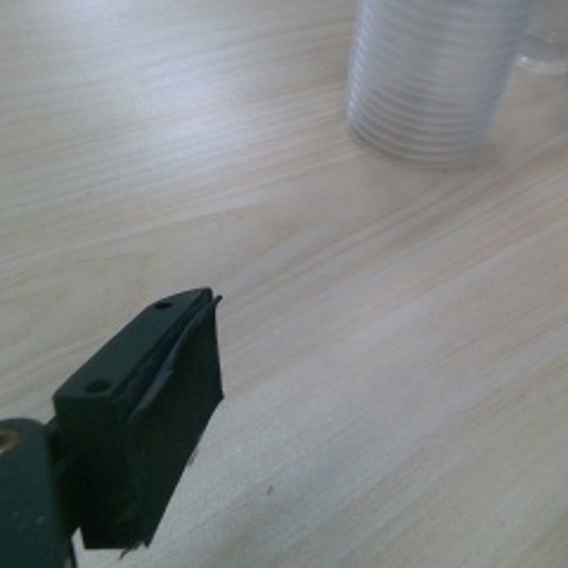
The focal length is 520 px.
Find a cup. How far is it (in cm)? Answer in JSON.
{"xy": [436, 46], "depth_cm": 19.3}
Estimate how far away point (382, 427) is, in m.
0.16
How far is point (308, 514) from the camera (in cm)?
13.9
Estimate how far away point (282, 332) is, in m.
0.17
